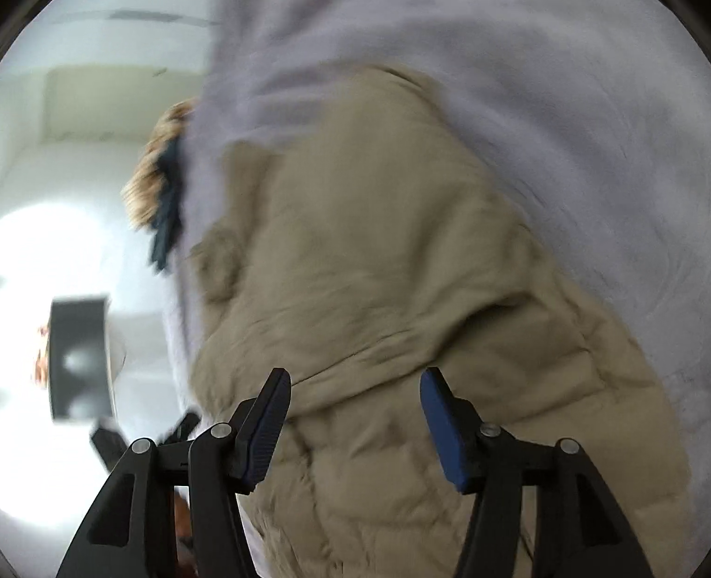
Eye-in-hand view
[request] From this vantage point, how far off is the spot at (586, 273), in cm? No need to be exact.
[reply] 10 centimetres
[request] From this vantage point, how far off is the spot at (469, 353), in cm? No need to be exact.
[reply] 12 centimetres
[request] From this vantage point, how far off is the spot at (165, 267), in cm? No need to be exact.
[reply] 80 centimetres
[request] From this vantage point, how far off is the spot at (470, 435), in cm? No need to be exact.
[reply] 7 centimetres
